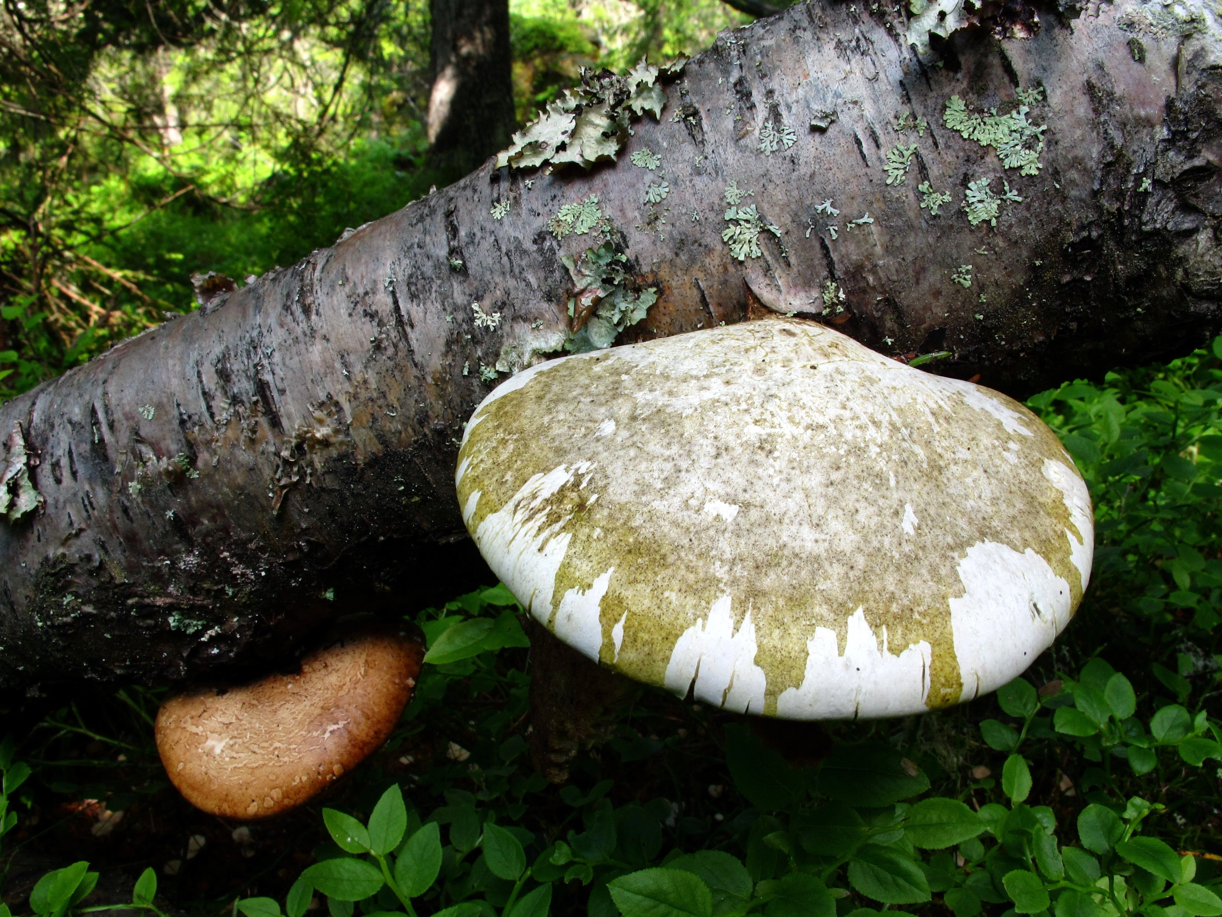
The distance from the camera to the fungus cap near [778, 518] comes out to 18.7 centimeters.
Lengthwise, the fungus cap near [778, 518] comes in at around 14.5 centimeters.
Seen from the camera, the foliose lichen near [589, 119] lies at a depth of 27.1 centimeters.
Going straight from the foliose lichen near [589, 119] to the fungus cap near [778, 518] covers 15.5 centimeters.
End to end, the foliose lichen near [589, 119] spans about 6.8 centimeters.
